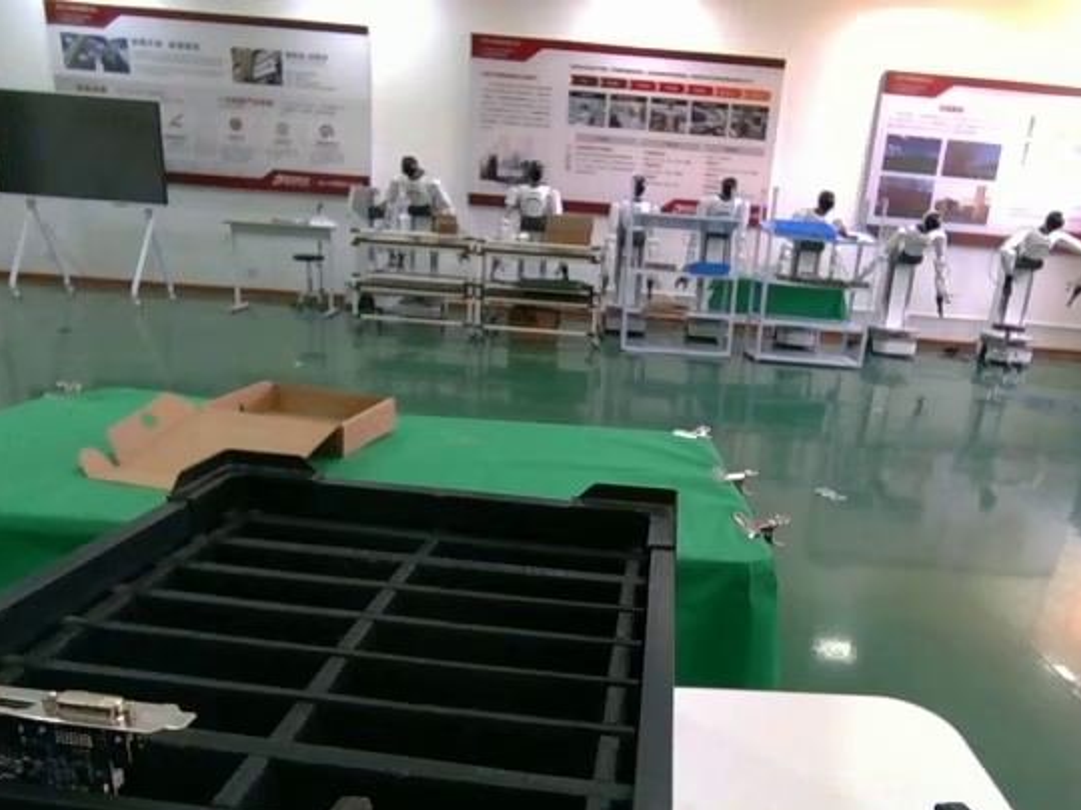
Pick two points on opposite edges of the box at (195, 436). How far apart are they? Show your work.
Physical size: about 45.7 cm
Endpoints: (78, 459), (391, 398)
Size in the image = sqrt((391 - 78)^2 + (459 - 398)^2) = 319 px
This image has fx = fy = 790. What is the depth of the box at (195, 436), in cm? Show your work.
Depth = focal length * physical size / size in the image = 790 * 45.7 / 319 = 113.2 cm
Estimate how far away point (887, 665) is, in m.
2.210
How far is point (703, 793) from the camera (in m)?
0.467
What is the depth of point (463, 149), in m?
6.199
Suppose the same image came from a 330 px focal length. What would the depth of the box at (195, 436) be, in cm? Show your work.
Depth = focal length * physical size / size in the image = 330 * 45.7 / 319 = 47.3 cm
